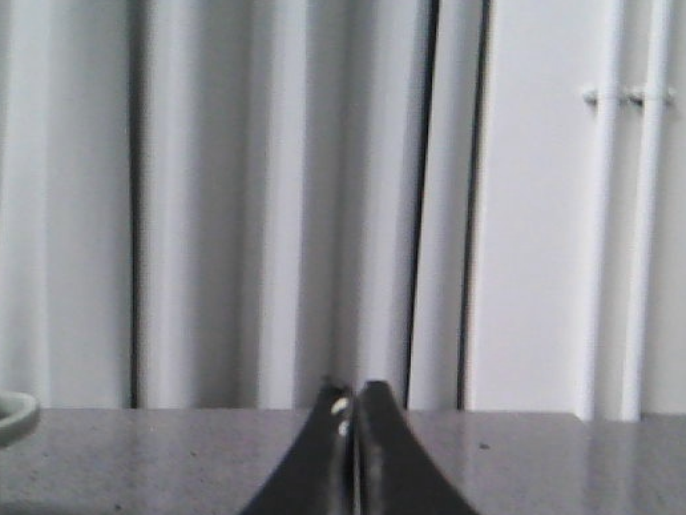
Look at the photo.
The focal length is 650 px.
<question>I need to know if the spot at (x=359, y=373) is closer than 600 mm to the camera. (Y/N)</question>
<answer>N</answer>
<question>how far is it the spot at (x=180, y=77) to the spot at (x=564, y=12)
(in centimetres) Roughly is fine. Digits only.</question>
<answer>41</answer>
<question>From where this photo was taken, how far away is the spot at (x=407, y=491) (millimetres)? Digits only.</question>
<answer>78</answer>
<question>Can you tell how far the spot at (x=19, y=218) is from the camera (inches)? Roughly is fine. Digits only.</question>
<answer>27</answer>
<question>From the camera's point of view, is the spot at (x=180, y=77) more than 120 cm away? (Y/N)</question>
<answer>N</answer>
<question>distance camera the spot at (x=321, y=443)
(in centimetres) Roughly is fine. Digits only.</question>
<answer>9</answer>
